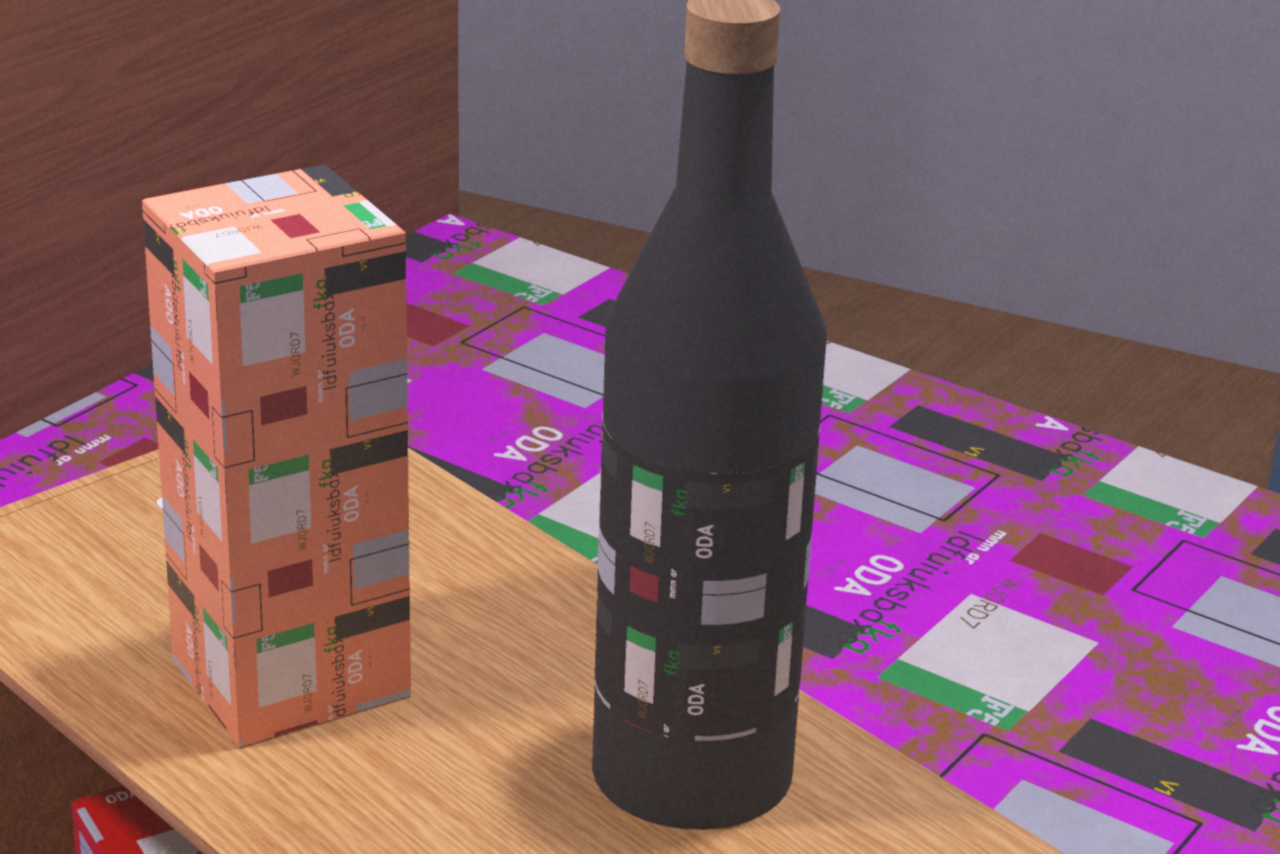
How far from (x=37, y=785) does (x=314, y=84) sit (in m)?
0.837

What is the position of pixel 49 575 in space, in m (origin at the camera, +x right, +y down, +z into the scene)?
(-0.246, 0.062, 1.066)

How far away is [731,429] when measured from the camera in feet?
2.791

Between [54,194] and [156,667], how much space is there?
2.538ft

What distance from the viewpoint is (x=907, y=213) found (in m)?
3.937

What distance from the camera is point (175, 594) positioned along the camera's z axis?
991 mm

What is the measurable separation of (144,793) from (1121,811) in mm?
664

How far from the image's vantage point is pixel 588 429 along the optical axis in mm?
1784

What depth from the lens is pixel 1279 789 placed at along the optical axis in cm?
144.5

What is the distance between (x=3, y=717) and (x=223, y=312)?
0.352 meters

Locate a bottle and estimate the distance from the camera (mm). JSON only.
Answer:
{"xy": [709, 463], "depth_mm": 857}

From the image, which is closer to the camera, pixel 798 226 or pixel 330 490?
pixel 330 490

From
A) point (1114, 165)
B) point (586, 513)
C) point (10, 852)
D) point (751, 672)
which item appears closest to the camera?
point (751, 672)

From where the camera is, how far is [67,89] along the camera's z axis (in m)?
1.693

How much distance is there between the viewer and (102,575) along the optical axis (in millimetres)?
1067

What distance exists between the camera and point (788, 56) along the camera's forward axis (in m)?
3.907

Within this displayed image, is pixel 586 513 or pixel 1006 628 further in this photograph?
pixel 586 513

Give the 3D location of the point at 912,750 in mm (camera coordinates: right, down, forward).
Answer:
(156, 186, 1466)
